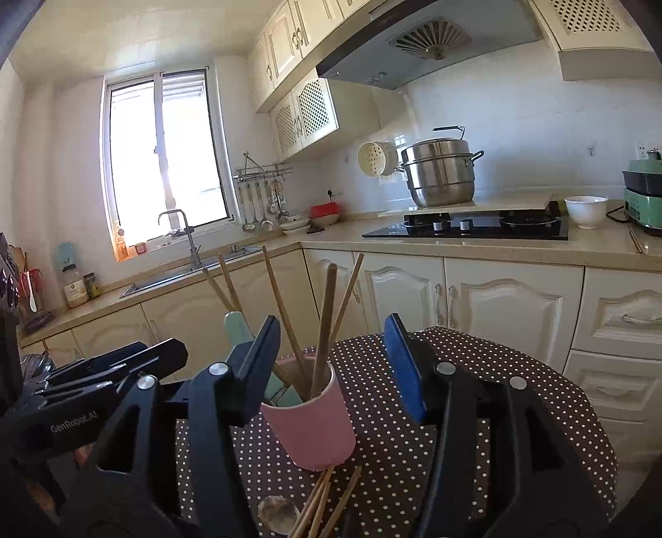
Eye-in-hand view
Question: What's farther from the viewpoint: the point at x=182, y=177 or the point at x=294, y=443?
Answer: The point at x=182, y=177

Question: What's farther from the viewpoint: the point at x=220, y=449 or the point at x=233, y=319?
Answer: The point at x=233, y=319

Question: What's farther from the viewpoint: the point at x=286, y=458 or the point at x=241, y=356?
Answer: The point at x=286, y=458

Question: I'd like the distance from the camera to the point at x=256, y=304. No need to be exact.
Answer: Around 1188 millimeters

